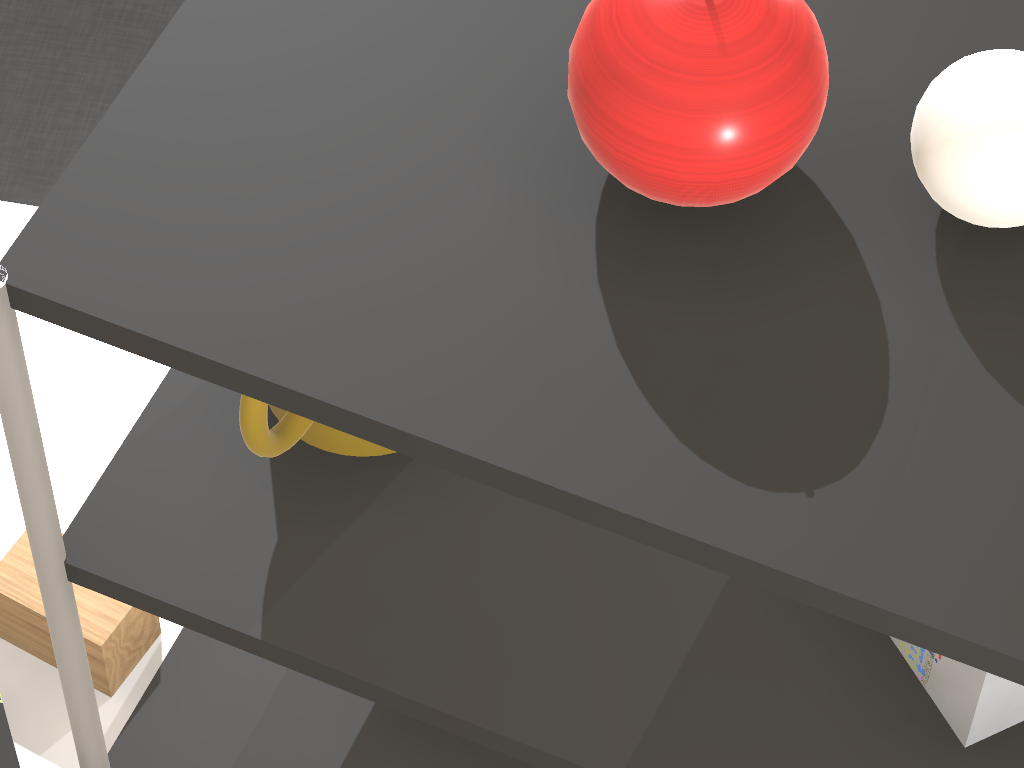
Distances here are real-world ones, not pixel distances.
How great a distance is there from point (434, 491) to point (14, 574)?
0.23 meters

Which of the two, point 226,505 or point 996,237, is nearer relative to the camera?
point 996,237

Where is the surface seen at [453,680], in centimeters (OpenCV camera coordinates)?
(-2.1, 10.5, 100.2)

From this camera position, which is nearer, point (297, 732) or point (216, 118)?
point (216, 118)

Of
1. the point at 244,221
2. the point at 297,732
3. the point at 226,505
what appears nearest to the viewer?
the point at 244,221

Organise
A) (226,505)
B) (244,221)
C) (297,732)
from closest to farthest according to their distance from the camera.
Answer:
(244,221), (226,505), (297,732)

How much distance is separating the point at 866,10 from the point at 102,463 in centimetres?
45.4

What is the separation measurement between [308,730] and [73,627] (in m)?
0.15

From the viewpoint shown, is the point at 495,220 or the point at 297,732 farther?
the point at 297,732

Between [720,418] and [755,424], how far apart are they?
11mm

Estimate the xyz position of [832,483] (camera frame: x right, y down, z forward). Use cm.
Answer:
(9.7, 3.0, 85.7)

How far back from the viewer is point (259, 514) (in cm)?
104.3

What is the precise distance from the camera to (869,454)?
2.832ft

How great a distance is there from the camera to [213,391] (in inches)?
42.34

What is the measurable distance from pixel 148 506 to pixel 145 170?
0.17 meters

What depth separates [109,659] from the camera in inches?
46.35

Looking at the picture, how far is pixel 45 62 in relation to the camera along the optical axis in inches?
89.71

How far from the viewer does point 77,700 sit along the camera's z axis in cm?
110.3

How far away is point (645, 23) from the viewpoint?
0.87 meters

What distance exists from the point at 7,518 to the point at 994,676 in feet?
1.60

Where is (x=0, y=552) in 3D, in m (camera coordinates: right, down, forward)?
(-0.224, 0.074, 1.239)

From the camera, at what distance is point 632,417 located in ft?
2.85

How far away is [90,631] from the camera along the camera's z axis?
116.8 centimetres
